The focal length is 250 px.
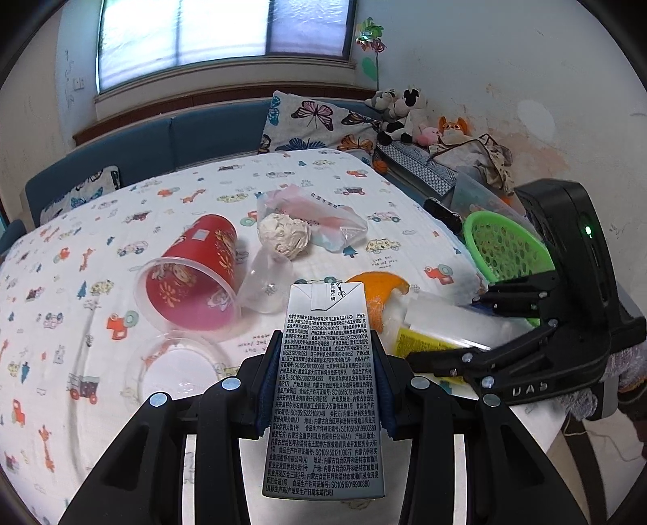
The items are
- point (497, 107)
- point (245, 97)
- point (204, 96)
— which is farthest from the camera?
point (245, 97)

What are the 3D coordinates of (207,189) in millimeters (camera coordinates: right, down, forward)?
(-202, -150, 385)

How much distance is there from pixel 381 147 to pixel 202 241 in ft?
4.273

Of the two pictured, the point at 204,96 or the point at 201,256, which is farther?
the point at 204,96

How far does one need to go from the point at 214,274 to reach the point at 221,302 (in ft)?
0.230

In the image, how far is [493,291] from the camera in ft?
0.583

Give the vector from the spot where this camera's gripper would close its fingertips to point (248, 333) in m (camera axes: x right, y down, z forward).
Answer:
(-0.065, 0.017, 0.079)

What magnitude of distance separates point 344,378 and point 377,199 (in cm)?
36.2

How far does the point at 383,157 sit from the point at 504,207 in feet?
2.608

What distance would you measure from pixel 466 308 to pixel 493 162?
962mm

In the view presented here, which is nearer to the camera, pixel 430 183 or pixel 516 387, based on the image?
pixel 516 387

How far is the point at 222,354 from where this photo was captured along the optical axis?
193mm

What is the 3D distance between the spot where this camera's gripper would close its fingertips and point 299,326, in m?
0.024

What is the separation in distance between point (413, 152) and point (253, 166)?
3.067ft

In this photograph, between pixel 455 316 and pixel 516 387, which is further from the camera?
pixel 455 316

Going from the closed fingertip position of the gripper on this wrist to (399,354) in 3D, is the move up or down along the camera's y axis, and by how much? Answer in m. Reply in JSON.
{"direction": "down", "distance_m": 0.022}

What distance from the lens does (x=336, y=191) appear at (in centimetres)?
40.6

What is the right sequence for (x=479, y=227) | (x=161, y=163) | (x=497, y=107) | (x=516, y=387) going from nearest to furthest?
1. (x=516, y=387)
2. (x=479, y=227)
3. (x=497, y=107)
4. (x=161, y=163)

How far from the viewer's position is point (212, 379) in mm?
176

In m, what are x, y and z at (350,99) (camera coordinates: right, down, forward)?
(0.184, -1.151, 1.331)

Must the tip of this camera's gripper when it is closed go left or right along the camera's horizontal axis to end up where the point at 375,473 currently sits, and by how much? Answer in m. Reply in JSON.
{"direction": "right", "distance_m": 0.018}

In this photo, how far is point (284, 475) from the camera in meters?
0.062

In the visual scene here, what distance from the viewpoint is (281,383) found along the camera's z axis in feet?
0.297

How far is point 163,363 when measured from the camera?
0.176 metres

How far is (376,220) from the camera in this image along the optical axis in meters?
0.354

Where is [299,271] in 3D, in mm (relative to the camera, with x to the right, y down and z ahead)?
(-25, -4, 268)

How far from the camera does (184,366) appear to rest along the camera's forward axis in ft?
0.585
